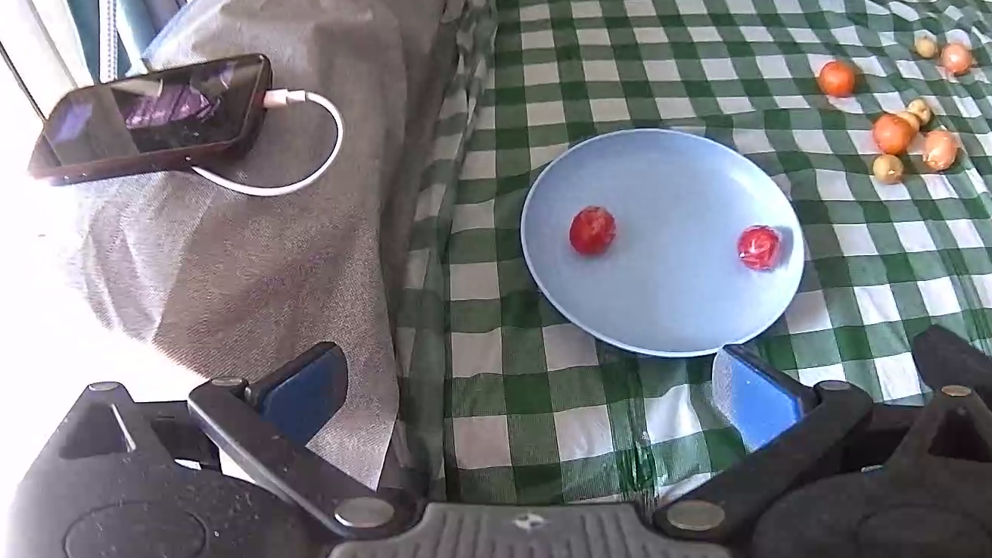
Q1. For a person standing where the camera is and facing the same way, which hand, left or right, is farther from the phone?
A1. right

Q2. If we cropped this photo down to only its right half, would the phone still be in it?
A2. no

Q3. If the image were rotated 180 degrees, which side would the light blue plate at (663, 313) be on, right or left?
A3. left

